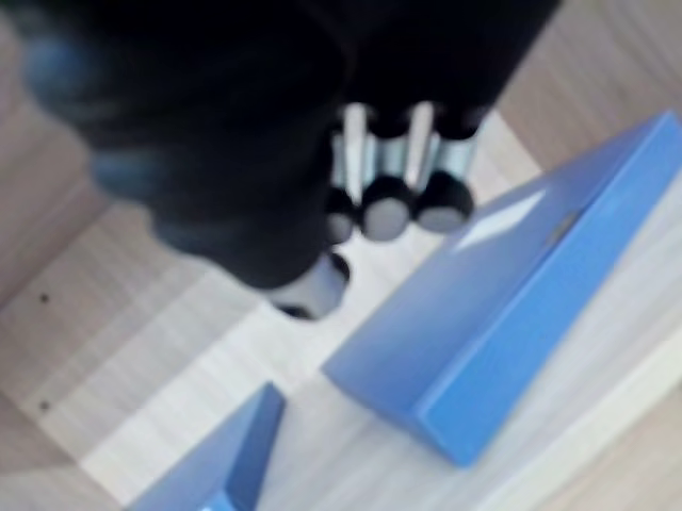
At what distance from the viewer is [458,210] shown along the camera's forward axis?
126 mm

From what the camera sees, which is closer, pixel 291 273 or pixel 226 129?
pixel 226 129

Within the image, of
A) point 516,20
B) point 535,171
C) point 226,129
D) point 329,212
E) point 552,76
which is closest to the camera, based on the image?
point 226,129

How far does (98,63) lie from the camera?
3.8 cm

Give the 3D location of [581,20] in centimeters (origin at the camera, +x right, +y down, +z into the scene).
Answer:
(21.2, -21.0, 26.7)

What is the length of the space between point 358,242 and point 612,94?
313 mm

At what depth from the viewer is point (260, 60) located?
43 mm

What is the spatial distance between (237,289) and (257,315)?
0.163 ft

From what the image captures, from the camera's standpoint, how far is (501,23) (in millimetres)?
67

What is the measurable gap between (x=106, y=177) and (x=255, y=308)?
43.0 centimetres

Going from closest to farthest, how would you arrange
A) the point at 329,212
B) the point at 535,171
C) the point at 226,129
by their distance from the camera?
the point at 226,129, the point at 329,212, the point at 535,171

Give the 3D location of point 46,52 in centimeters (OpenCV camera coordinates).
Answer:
(-3.5, -2.7, 3.9)

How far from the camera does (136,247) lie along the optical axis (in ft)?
1.474

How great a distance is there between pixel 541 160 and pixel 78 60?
20.75 inches

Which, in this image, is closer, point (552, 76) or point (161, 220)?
point (161, 220)

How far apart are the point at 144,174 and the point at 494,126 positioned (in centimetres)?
52.4

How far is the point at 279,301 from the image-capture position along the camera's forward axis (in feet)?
0.333

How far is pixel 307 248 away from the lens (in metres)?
0.080

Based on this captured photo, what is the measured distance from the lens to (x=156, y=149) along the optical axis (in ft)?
0.154

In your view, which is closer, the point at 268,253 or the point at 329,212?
the point at 268,253

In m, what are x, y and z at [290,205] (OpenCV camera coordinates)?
(-0.008, -0.012, 0.064)

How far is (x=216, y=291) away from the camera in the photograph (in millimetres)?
463

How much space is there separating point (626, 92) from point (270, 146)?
1.197 ft
